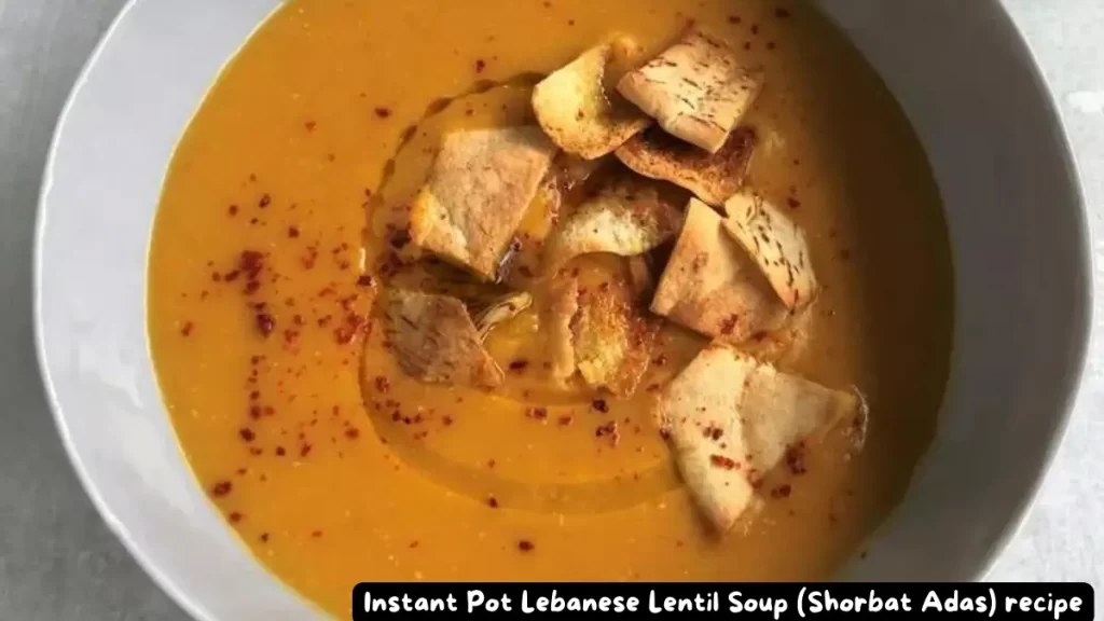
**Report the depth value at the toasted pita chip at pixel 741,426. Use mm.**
323 millimetres, roughly.

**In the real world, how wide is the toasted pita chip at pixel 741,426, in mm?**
The toasted pita chip at pixel 741,426: about 34 millimetres.

